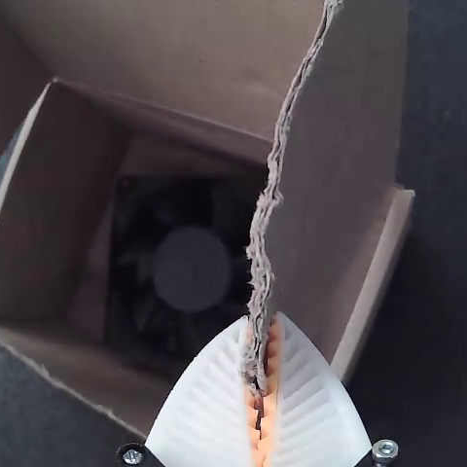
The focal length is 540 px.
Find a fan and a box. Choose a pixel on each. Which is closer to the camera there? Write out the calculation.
Fan: at (180, 287), depth ≈ 27.3 cm
Box: at (164, 87), depth ≈ 20.2 cm
Compare the depths: 20.2 < 27.3
Closer: box
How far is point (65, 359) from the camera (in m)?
0.239
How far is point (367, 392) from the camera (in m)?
0.261
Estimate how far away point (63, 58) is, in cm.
20.5
